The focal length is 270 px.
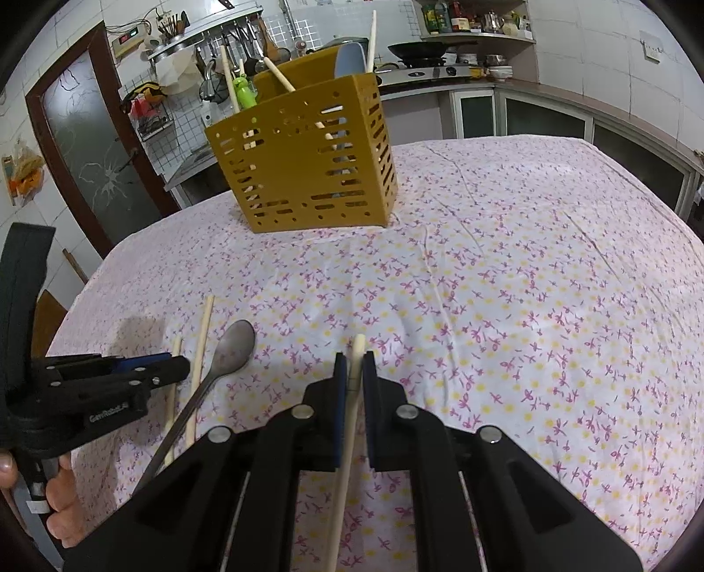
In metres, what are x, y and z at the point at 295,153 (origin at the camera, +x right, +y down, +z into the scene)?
(-0.048, -0.112, 0.201)

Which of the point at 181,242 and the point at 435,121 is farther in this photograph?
the point at 435,121

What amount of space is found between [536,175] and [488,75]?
5.120 feet

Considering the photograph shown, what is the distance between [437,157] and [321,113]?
190 mm

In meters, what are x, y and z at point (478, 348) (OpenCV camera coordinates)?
(0.067, 0.032, 0.132)

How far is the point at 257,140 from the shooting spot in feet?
0.647

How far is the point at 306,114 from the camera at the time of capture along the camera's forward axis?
17.3cm

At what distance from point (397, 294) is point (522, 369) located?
90mm

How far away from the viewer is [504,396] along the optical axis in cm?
11.0

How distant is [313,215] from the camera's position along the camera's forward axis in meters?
0.244

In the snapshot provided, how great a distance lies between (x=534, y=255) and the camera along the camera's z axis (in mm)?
162

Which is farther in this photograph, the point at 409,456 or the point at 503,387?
the point at 503,387

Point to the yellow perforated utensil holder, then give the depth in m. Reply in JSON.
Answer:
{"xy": [304, 162], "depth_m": 0.205}

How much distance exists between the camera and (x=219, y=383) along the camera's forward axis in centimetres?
15.5

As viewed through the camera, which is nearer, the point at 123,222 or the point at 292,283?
the point at 292,283

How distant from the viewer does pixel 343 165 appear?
19.9cm

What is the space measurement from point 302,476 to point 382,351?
0.264 ft

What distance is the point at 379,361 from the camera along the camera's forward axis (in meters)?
0.143

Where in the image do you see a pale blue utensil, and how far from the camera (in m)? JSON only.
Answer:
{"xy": [349, 60], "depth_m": 0.171}
